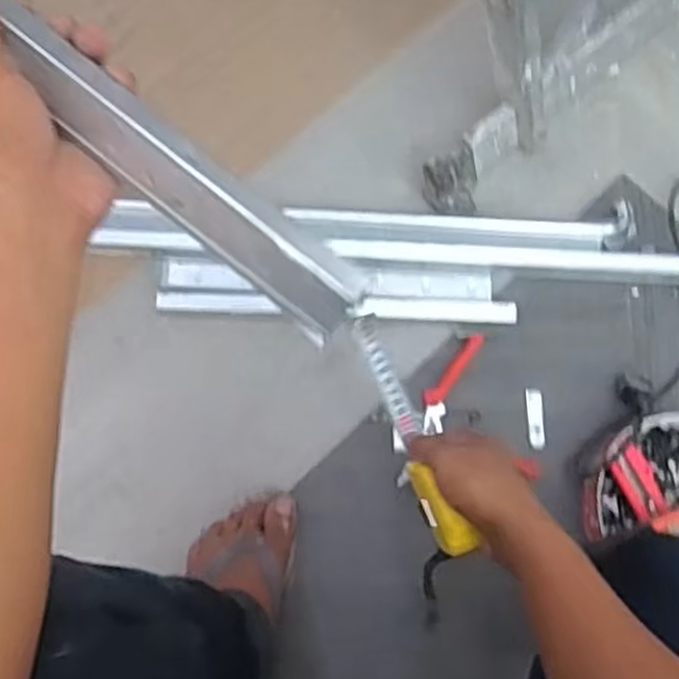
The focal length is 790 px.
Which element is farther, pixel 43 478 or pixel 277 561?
pixel 277 561

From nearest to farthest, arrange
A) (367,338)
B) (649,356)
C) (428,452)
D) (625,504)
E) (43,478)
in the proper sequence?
(43,478) < (428,452) < (367,338) < (625,504) < (649,356)

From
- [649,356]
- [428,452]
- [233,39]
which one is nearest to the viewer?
[428,452]

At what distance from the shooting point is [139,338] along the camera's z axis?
90.1 cm

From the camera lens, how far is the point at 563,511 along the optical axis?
0.813 metres

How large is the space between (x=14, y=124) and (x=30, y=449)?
0.156 metres

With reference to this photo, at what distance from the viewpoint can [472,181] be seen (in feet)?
2.836

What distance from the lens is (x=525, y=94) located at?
796mm

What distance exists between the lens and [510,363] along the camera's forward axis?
0.896 meters

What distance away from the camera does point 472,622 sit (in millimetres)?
806

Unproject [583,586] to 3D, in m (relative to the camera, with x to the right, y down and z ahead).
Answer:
(0.150, 0.150, 0.500)

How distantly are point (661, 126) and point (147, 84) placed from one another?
64.4 centimetres

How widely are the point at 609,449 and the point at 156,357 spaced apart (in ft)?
1.614

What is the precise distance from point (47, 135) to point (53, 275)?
0.230 ft

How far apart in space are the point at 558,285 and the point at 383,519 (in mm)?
315

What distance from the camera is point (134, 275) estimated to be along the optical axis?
90.0cm

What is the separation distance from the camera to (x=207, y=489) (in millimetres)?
874

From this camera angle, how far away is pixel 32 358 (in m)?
0.384

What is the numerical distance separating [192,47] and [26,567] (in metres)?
0.789

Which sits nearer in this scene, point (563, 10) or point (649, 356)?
point (563, 10)

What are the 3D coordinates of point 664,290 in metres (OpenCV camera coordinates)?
(0.352, -0.054, 0.844)

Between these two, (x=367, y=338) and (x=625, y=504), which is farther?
(x=625, y=504)

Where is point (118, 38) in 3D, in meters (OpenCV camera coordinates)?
(-0.285, -0.387, 0.987)
